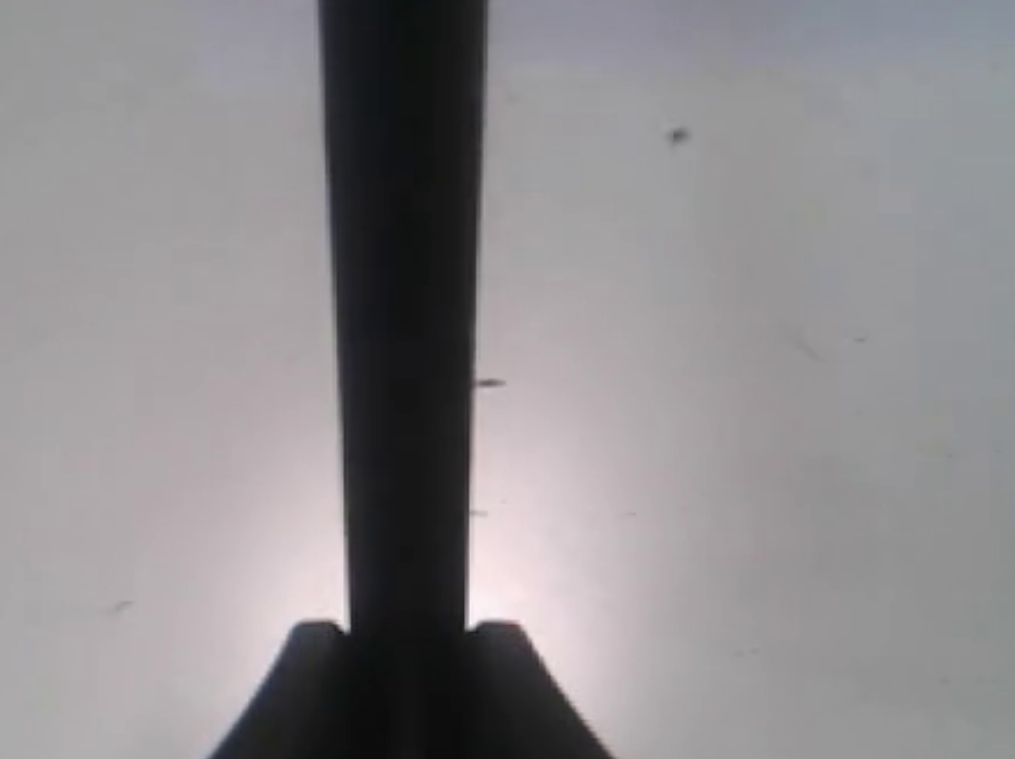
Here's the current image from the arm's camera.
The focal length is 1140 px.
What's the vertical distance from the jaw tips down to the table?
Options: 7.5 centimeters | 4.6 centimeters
7.5 centimeters
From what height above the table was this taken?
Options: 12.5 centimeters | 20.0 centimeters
12.5 centimeters
